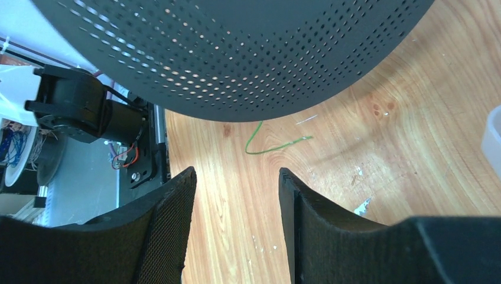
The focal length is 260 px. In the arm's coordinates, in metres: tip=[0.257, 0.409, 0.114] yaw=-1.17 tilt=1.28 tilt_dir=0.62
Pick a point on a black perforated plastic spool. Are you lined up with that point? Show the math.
Black perforated plastic spool: pixel (230, 60)
Spot straight below the gripper: (310, 193)
Gap right in the picture: about 0.025 m (as if seen from straight overhead; perspective puts the point's pixel left of the landing spot)
Gap up in the picture: about 0.046 m
Picture right, in the arm's axes = (cos(yaw), sin(yaw)) = (cos(-1.17), sin(-1.17)) = (0.390, -0.921)
Picture up, in the arm's axes = (-sin(yaw), cos(yaw)) = (0.921, 0.390)
Move = gap right * picture right + gap up * picture up = 0.025 * (0.390, -0.921) + 0.046 * (0.921, 0.390) = (0.052, -0.005) m
Goal = tip + move = (0.257, 0.409) + (0.052, -0.005) = (0.309, 0.404) m
Length of the move = sqrt(0.052^2 + (-0.005)^2) = 0.052 m
Lined up (within 0.02 m)? 0.052 >= 0.02, so no
